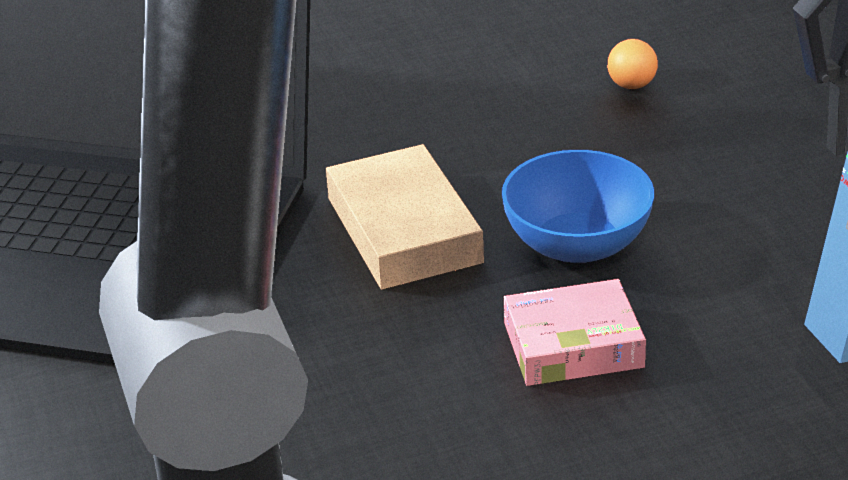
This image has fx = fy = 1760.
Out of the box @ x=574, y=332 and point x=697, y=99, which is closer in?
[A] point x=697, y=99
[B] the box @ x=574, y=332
B

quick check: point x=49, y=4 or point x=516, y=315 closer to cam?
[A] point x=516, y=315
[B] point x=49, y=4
A

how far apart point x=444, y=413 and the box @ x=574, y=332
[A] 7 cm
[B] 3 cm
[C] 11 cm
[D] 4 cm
C

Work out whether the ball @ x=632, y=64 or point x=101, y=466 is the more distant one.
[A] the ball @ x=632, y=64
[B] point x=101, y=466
A

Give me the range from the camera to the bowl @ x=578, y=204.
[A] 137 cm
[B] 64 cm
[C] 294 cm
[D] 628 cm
A

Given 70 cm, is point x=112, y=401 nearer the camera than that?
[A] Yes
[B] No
B

